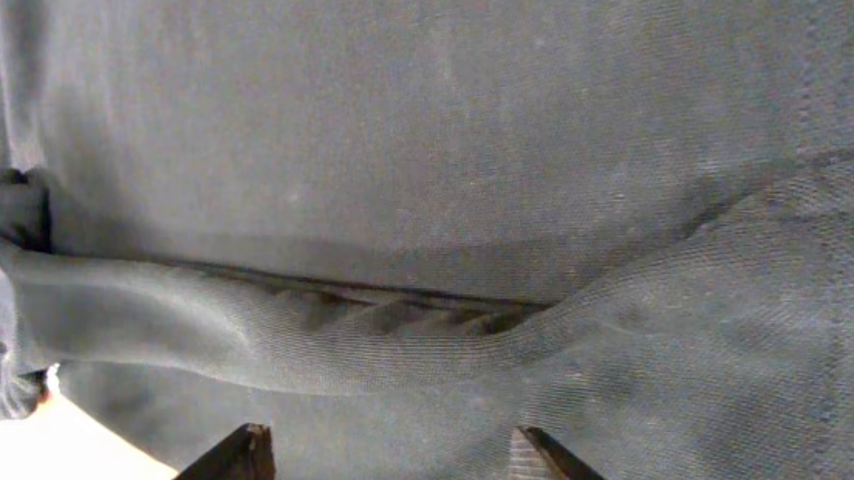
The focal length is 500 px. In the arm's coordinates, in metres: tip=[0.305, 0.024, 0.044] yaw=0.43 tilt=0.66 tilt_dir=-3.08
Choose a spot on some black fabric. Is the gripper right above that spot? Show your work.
Black fabric: at (449, 214)
Where the gripper would land: (506, 361)
Gap right in the image ~ -0.021 m
Gap up in the image ~ 0.038 m
Image right, in the arm's axes = (cos(yaw), sin(yaw)) = (cos(0.43), sin(0.43)) = (0.909, 0.417)
Image up, in the arm's axes = (-sin(yaw), cos(yaw)) = (-0.417, 0.909)
Move = gap right * image right + gap up * image up = -0.021 * (0.909, 0.417) + 0.038 * (-0.417, 0.909) = (-0.035, 0.026) m
Goal = tip + move = (0.305, 0.024) + (-0.035, 0.026) = (0.270, 0.050) m
Length of the move = sqrt((-0.035)**2 + 0.026**2) = 0.044 m
Lined up (within 0.02 m)? 0.044 >= 0.02, so no
